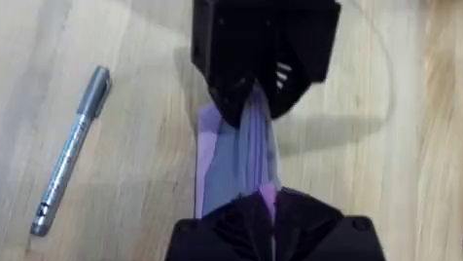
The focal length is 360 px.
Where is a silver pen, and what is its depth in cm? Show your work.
Location: (91, 103)
Endpoints: (37, 235), (106, 68)
Size in pixels = sqrt((106 - 37)^2 + (235 - 68)^2) = 181 px
Physical size ≈ 14.3 cm
Depth = focal length * physical size / size in pixels = 360 * 14.3 / 181 = 28.4 cm
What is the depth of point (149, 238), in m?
0.295
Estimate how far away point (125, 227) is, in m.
0.291
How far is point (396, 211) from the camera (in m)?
0.373
